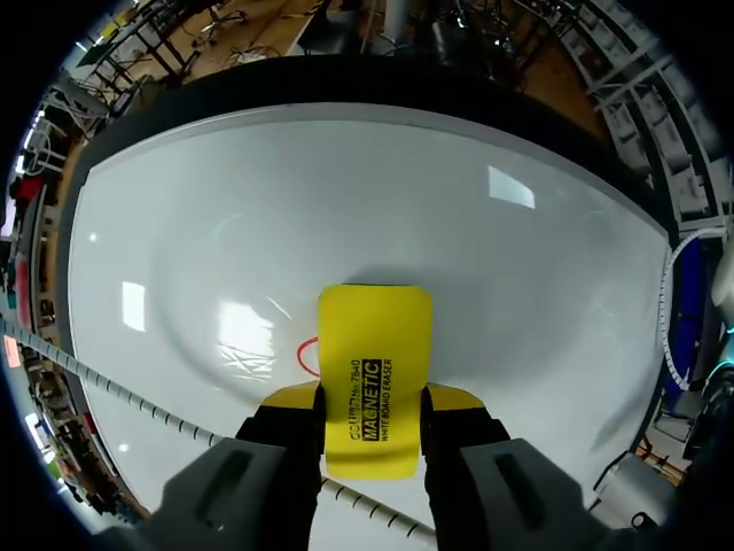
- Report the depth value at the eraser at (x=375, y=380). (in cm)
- That's 9.4 cm.
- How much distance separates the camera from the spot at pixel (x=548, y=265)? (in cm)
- About 13.2 cm.
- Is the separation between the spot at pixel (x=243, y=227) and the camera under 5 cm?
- No
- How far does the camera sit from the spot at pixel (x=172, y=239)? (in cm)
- The spot at pixel (x=172, y=239) sits about 12.3 cm away.
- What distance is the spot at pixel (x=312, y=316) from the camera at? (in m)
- Close to 0.127 m.
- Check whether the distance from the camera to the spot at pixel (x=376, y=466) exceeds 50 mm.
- Yes
